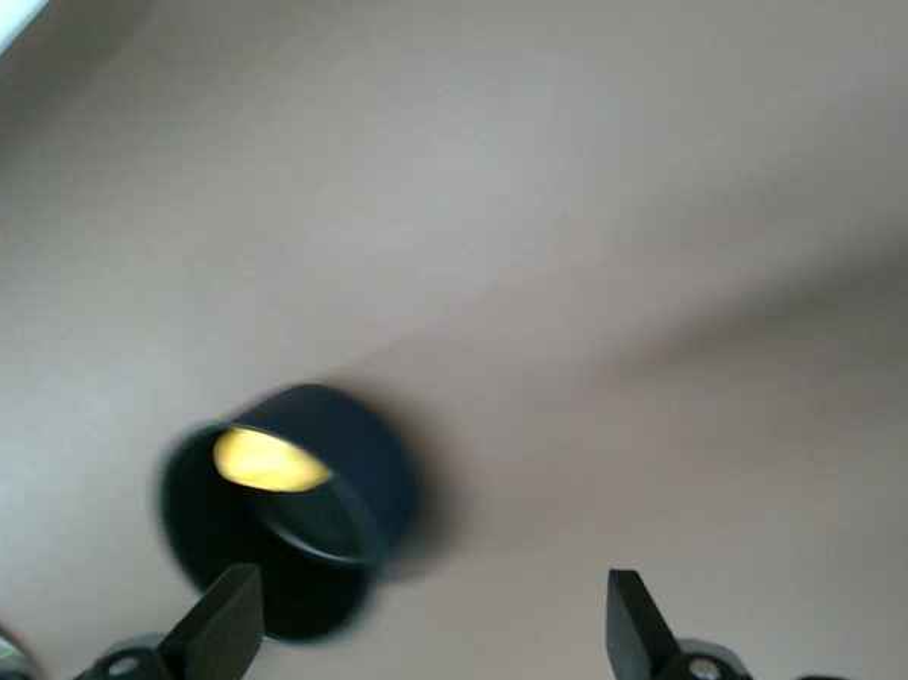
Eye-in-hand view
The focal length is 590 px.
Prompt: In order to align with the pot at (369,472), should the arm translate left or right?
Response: left

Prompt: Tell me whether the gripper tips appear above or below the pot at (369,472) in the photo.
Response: below

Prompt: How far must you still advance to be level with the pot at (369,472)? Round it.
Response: 8 in

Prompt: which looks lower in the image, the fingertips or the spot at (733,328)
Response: the fingertips

